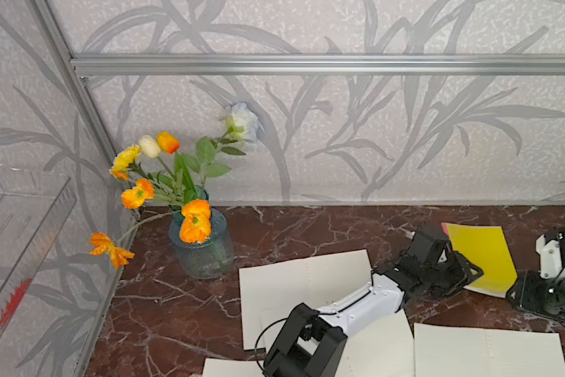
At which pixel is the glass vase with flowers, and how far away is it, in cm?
(163, 175), 95.9 cm
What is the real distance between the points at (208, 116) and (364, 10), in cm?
40.6
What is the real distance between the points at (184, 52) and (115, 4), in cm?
13.8
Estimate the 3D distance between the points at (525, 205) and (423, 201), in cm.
26.1
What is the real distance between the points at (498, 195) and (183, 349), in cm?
85.7
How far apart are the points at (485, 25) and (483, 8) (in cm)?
3.3
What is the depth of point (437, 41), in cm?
95.5
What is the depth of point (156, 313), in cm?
103.6
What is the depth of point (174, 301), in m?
1.053
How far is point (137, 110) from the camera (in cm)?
106.1
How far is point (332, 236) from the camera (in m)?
1.174
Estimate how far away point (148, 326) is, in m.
1.012
